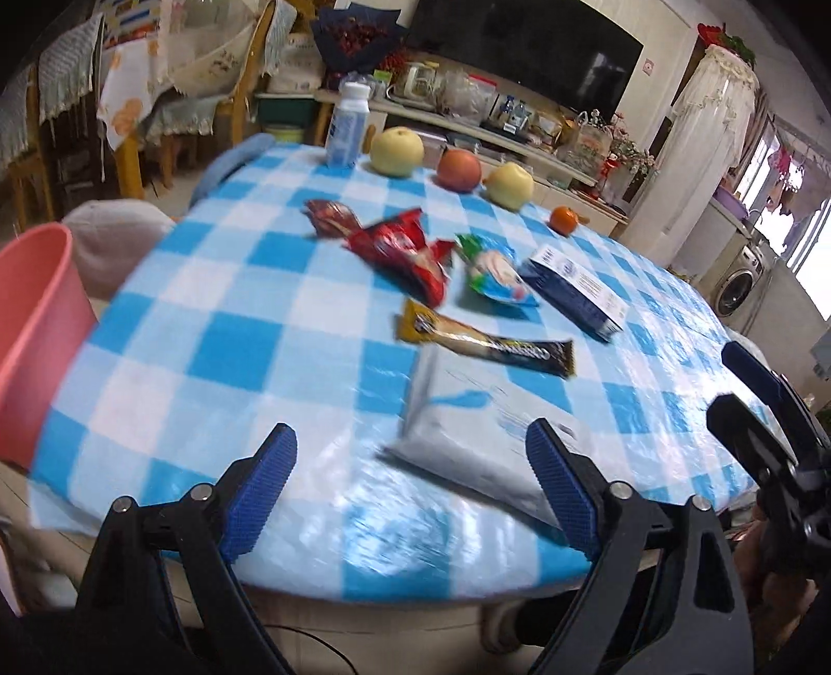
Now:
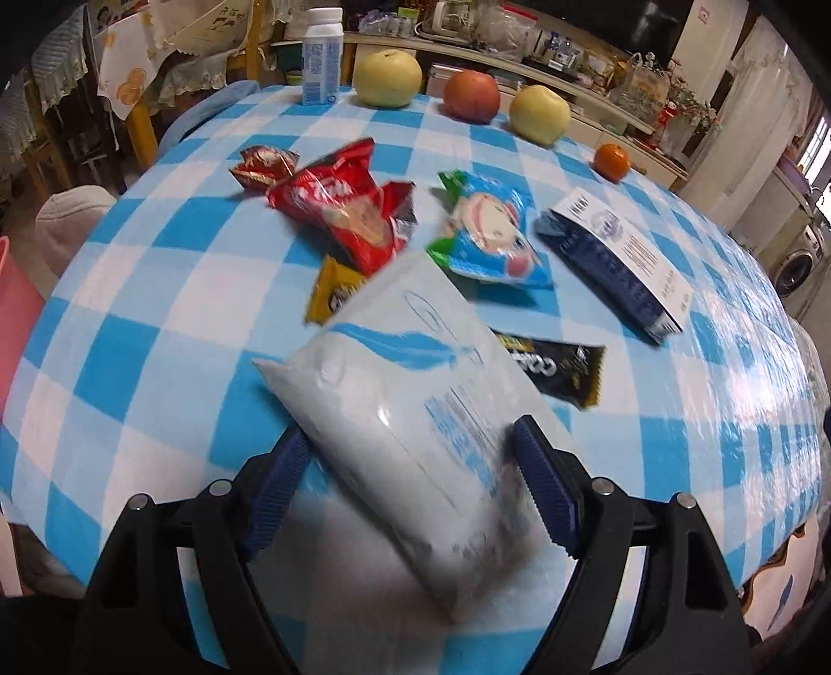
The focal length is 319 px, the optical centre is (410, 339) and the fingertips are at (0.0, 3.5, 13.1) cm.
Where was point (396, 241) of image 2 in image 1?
[445, 278]
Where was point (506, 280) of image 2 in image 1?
[513, 301]
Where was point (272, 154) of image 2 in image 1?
[342, 209]
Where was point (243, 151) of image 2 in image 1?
[307, 202]
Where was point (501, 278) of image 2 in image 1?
[511, 300]
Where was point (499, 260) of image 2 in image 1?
[509, 290]
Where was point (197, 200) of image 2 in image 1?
[275, 233]
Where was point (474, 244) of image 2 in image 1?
[495, 280]
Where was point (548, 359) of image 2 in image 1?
[543, 349]
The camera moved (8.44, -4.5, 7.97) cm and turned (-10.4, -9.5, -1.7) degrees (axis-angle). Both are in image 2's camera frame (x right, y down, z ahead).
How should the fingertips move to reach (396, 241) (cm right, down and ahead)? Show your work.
In image 1: (445, 278)
Lens distortion: small
Corrected for the turn = (445, 278) rotated by (10.4, 9.5, 1.7) degrees = (507, 214)
Parallax in x = 507 - 396 = 111 px
Pixels from centre = 507 - 410 = 97 px
Depth = (focal length × move right - pixels from centre × move ahead) / parallax = (319 × 8.44 - 97 × 7.97) / 111 = (2692.36 - 773.09) / 111 = 1919.27 / 111 = 17.3 cm
Right of the camera ≈ -0.8 cm
Down from the camera ≈ -5.5 cm
Offset = (right, down, depth) - fingertips = (-0.8, -5.5, 17.3) - (0.0, 3.5, 13.1) = (-0.8, -9.0, 4.2) cm
Would closing now pinch that exact spot? no
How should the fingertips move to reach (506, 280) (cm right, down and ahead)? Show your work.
In image 1: (513, 301)
Lens distortion: small
Corrected for the turn = (513, 301) rotated by (10.4, 9.5, 1.7) degrees = (583, 239)
Parallax in x = 583 - 506 = 77 px
Pixels from centre = 583 - 410 = 173 px
Depth = (focal length × move right - pixels from centre × move ahead) / parallax = (319 × 8.44 - 173 × 7.97) / 77 = (2692.36 - 1378.81) / 77 = 1313.55 / 77 = 17.1 cm
Right of the camera ≈ 5.3 cm
Down from the camera ≈ -3.3 cm
Offset = (right, down, depth) - fingertips = (5.3, -3.3, 17.1) - (0.0, 3.5, 13.1) = (5.3, -6.8, 4.0) cm
Would closing now pinch that exact spot? no
